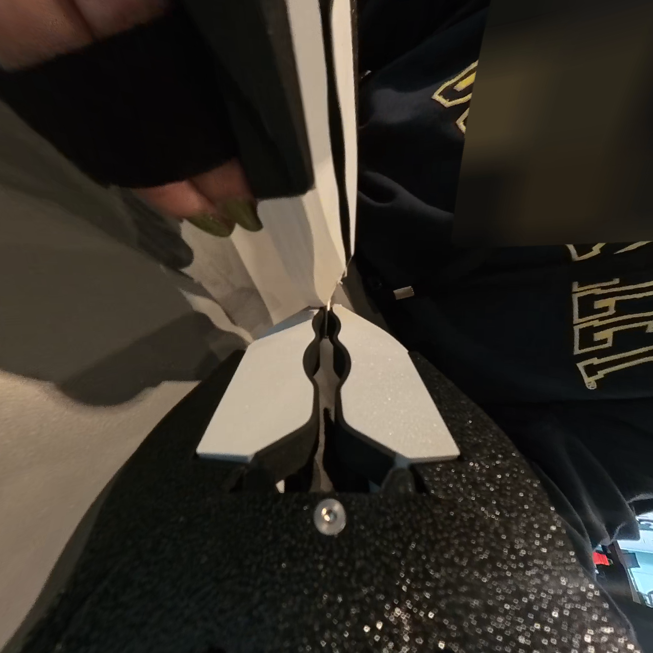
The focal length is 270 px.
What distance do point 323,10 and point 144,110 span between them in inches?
1.85

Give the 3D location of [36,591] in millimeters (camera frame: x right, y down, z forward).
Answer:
(-65, 60, 62)

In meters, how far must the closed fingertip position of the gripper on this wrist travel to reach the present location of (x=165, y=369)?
0.078

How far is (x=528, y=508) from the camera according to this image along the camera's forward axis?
55 mm

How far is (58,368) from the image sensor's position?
0.076 meters

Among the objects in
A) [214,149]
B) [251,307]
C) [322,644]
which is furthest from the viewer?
[251,307]

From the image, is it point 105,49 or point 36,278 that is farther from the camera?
point 36,278

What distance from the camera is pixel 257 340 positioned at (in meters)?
0.101

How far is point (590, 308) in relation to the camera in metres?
0.178

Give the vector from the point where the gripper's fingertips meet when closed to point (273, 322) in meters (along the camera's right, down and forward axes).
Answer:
(-0.028, 0.007, 0.000)

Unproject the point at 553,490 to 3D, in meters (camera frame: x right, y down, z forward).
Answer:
(0.146, 0.106, 0.176)

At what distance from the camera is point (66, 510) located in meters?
0.069

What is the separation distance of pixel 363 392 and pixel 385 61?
0.272m

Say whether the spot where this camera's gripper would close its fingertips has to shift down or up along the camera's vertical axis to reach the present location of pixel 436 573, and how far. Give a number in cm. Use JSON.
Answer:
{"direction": "down", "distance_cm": 4.8}

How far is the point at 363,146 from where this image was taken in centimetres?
20.2

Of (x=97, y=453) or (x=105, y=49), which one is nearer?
(x=105, y=49)

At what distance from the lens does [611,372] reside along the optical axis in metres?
0.187

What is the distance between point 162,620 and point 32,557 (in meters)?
0.052

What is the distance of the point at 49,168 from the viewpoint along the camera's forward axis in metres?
0.088

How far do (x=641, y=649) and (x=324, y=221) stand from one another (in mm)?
1510

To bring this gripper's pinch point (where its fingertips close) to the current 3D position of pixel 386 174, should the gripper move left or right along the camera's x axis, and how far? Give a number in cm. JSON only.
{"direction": "right", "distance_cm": 4.3}

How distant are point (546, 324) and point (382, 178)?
15.2cm

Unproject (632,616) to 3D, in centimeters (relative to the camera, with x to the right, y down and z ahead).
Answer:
(95.0, 90.1, 85.0)

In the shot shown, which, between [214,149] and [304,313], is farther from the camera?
[304,313]

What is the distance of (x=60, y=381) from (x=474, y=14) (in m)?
0.294

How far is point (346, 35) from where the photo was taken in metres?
0.081

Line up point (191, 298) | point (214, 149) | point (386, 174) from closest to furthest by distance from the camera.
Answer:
point (214, 149)
point (191, 298)
point (386, 174)
